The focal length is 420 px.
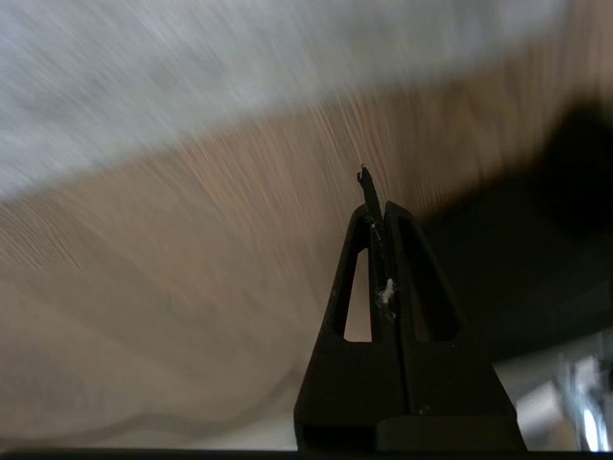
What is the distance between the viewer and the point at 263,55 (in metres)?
0.343

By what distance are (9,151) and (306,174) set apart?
26.4 cm

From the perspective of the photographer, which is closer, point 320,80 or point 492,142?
point 320,80

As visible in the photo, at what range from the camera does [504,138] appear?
49.7 cm

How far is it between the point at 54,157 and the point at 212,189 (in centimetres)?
14.0

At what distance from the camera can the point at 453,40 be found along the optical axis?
0.374 m

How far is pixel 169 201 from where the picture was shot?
0.446 m

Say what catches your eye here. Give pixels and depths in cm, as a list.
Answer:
- rug (129, 84): 33.5 cm
- floor (161, 255): 51.5 cm

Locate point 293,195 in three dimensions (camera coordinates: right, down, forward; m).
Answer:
(-0.013, -0.040, 0.488)

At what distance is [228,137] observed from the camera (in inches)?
15.72

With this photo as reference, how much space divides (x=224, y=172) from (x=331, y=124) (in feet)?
0.388

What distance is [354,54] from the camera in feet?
1.182

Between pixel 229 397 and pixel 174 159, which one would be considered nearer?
pixel 174 159

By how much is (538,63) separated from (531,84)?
25mm

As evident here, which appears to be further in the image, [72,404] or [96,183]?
[72,404]

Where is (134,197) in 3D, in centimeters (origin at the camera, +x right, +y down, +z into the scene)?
(-17.0, -3.2, 43.2)

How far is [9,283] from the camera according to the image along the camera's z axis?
19.96 inches

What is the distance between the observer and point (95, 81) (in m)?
0.328
